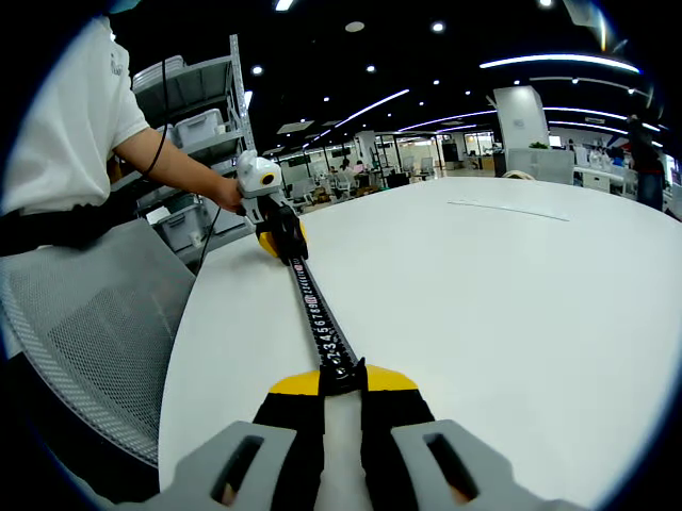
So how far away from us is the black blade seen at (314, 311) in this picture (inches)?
7.2 in
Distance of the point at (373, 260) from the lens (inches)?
11.3 in
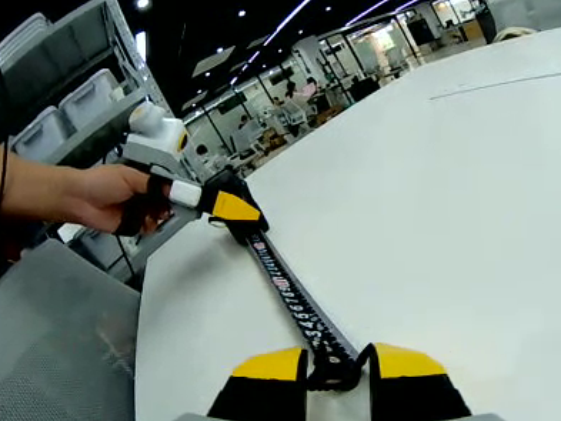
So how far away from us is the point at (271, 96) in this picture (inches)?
211.8 in
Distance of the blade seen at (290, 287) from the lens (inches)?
7.8 in
